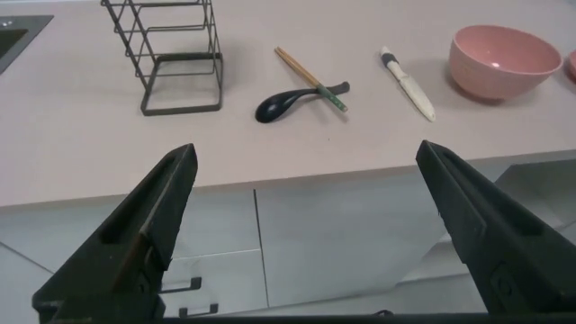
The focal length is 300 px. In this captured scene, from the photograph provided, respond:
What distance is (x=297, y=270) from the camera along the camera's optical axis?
2.257ft

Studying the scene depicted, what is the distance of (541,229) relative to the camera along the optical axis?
0.077m

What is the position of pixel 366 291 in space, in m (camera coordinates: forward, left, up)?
(0.984, -0.264, -0.427)

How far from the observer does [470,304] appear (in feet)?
3.354

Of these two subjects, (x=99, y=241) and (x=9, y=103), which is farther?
(x=9, y=103)

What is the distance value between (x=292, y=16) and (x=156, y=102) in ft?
1.277

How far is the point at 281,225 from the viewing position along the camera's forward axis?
0.483 meters

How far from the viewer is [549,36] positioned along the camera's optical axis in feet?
2.202

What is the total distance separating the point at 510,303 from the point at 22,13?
0.929m

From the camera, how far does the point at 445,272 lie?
1.006 metres

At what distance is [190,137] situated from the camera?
40.1 cm

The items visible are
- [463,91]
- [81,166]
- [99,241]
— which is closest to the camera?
[99,241]

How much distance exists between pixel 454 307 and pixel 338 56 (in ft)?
3.202

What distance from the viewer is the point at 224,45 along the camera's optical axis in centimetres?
56.7

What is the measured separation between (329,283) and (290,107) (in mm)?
579

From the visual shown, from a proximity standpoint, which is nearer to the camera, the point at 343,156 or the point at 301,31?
the point at 343,156

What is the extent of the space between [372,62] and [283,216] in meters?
0.330

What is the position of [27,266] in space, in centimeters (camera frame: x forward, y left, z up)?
(46.9, 42.4, -16.6)

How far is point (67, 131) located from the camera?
0.404 m

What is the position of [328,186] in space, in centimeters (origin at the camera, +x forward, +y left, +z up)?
(40.5, -5.5, -3.0)

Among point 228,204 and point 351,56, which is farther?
point 351,56

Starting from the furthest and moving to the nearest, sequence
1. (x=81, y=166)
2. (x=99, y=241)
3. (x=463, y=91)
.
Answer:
(x=463, y=91) > (x=81, y=166) > (x=99, y=241)
